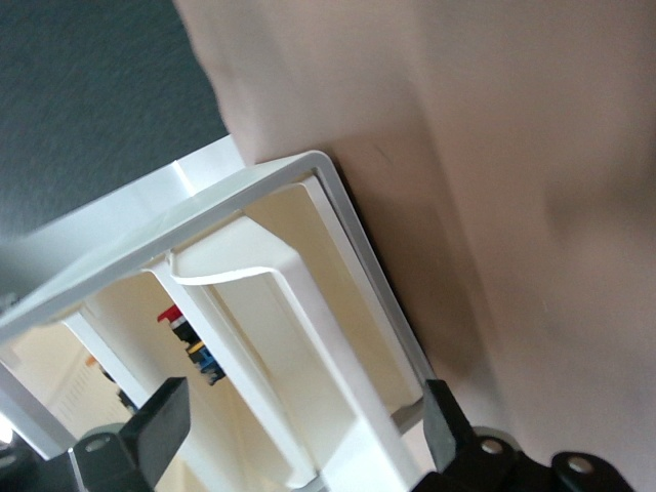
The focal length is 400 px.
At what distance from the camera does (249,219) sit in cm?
27.8

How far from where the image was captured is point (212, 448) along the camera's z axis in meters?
0.346

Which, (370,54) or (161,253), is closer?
(370,54)

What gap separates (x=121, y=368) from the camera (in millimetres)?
292

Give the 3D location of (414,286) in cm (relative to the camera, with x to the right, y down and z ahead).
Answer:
(6.7, 2.9, 31.8)

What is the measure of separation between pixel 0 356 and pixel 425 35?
1.111ft

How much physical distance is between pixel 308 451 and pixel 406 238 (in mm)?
241

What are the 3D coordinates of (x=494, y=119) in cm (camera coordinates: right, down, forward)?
(6.2, -5.0, 15.1)

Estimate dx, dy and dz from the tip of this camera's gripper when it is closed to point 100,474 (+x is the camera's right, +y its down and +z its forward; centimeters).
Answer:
(-4.4, -0.9, -7.1)

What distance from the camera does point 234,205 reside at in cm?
29.4

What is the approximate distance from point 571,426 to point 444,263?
0.113 metres

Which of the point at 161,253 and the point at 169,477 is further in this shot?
the point at 169,477

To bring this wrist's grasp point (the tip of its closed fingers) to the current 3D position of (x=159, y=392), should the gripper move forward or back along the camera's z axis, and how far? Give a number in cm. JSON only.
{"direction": "back", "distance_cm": 2.8}

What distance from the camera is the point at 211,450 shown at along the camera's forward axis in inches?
13.53

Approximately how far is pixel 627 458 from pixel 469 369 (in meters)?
0.123

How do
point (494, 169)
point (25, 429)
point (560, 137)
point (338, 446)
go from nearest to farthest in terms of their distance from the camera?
point (560, 137) → point (494, 169) → point (25, 429) → point (338, 446)

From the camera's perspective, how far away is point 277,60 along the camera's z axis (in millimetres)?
323

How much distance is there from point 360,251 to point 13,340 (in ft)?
0.890

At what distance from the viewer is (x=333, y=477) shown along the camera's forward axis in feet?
1.226

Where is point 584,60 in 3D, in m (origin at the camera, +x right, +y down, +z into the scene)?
(0.071, -0.053, 0.110)

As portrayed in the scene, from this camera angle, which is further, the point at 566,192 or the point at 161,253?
the point at 161,253

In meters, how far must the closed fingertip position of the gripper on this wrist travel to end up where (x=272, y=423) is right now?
0.208

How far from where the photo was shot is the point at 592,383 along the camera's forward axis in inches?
7.12

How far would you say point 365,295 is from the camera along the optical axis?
1.192 feet

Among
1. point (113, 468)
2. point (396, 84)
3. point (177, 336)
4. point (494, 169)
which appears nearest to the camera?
point (113, 468)

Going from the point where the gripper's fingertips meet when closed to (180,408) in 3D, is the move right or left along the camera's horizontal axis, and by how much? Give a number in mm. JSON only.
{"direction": "left", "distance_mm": 45}

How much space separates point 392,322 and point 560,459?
274 millimetres
